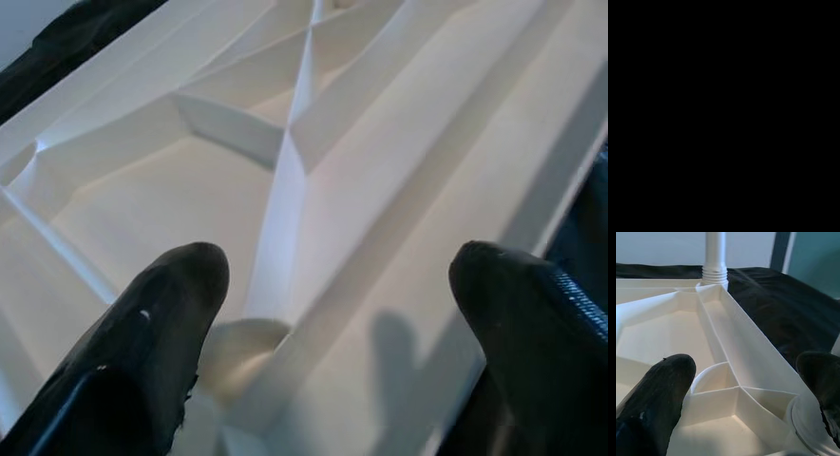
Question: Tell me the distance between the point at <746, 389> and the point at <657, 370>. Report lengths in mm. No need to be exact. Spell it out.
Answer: Seventy-nine millimetres

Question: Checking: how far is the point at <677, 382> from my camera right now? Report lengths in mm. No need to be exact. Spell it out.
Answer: Eighty-two millimetres

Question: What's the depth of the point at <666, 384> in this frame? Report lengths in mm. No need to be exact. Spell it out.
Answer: Seventy-one millimetres

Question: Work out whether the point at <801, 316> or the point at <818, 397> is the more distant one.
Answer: The point at <801, 316>

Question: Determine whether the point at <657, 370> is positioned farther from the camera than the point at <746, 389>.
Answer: Nope

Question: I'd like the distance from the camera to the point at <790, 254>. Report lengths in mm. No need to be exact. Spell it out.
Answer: Eight hundred forty-five millimetres

